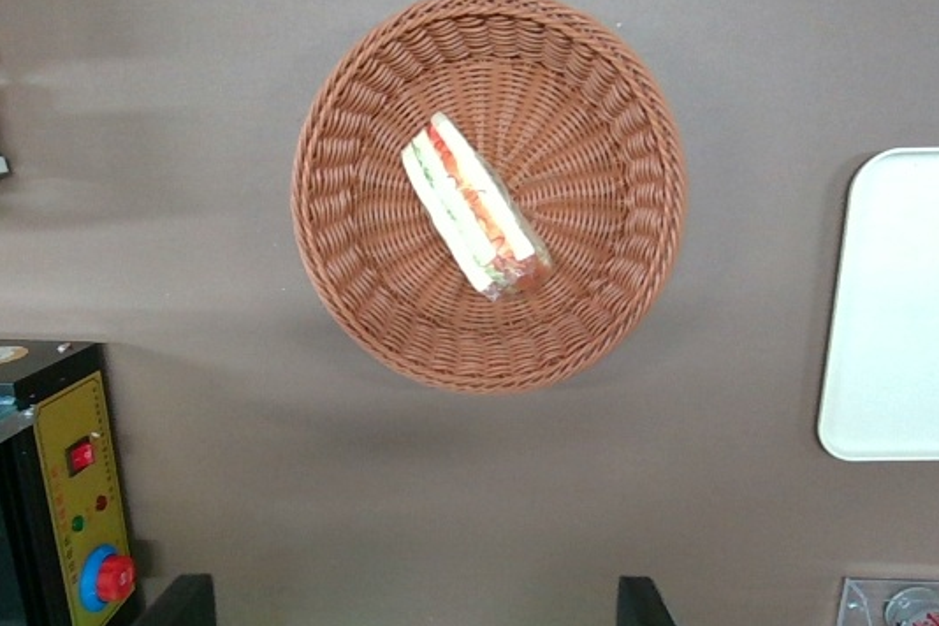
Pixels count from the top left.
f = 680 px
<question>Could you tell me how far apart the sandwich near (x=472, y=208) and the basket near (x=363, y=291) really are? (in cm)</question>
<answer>13.5</answer>
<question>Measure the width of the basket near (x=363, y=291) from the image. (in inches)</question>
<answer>11.5</answer>
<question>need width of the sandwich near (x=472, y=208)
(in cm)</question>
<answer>5.7</answer>
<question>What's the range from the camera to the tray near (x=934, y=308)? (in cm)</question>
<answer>56.7</answer>
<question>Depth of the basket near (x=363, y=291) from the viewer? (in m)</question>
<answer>0.560</answer>
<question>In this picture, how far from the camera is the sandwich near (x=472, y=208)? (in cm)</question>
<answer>47.0</answer>
